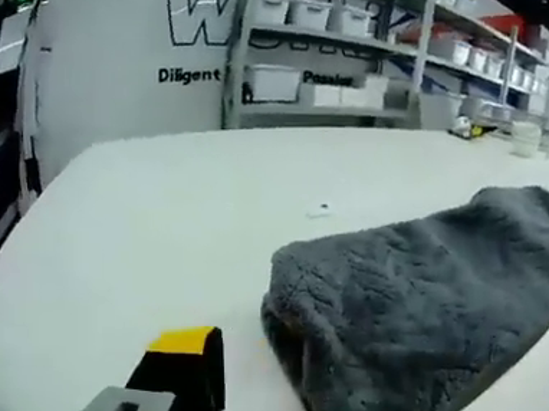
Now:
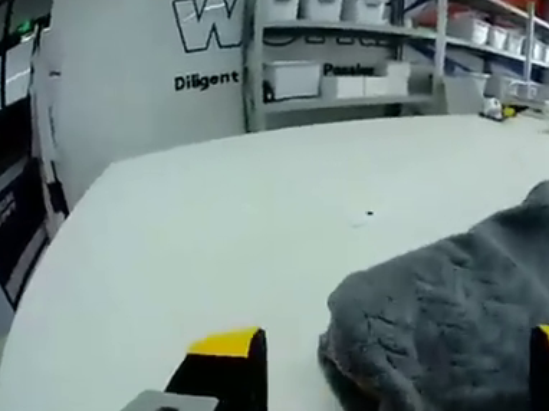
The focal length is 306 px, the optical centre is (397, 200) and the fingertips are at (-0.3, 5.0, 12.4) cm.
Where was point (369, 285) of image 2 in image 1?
[308, 250]
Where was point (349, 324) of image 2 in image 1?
[284, 272]
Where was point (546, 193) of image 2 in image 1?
[488, 197]
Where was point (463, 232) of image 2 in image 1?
[403, 221]
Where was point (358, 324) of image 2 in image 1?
[292, 274]
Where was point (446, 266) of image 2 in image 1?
[380, 246]
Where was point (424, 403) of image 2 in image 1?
[345, 351]
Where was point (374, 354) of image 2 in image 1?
[302, 299]
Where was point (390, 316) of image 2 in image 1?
[321, 272]
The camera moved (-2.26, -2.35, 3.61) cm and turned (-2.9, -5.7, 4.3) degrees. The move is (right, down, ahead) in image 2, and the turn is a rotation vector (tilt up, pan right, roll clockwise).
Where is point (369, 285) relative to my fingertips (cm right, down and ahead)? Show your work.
Match in image 1: (308, 250)
Lens distortion: small
Corrected for the turn = (308, 250) rotated by (2.9, 5.7, -4.3) degrees = (344, 238)
Parallax in y = 238 − 285 = -47 px
Pixels from centre = 238 − 200 = 38 px
Depth = (focal length × move down − pixels from centre × move ahead) / parallax = (306 × (-2.35) − 38 × 3.61) / (-47) = (-719.1 − 137.18) / (-47) = -856.28 / (-47) = 18.2 cm
Right of the camera = (x − centre x) × depth / focal length = (369 − 397) × 18.2 / 306 = -1.7 cm
Down from the camera = (y − centre y) × depth / focal length = (285 − 200) × 18.2 / 306 = 5.1 cm
From the fingertips = (right, down, depth) − fingertips = (-1.7, 5.1, 18.2) − (-0.3, 5.0, 12.4) = (-1.4, 0.1, 5.8) cm
If I closed now, would that point be between the fingertips? no
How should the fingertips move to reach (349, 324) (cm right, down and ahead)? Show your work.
Match in image 1: (284, 272)
Lens distortion: small
Corrected for the turn = (284, 272) rotated by (2.9, 5.7, -4.3) degrees = (323, 261)
Parallax in y = 261 − 324 = -63 px
Pixels from centre = 261 − 200 = 61 px
Depth = (focal length × move down − pixels from centre × move ahead) / parallax = (306 × (-2.35) − 61 × 3.61) / (-63) = (-719.1 − 220.21) / (-63) = -939.31 / (-63) = 14.9 cm
Right of the camera ≈ -2.5 cm
Down from the camera ≈ 6.5 cm
From the fingertips = (right, down, depth) − fingertips = (-2.5, 6.5, 14.9) − (-0.3, 5.0, 12.4) = (-2.2, 1.5, 2.5) cm
If I closed now, would that point be between the fingertips? no
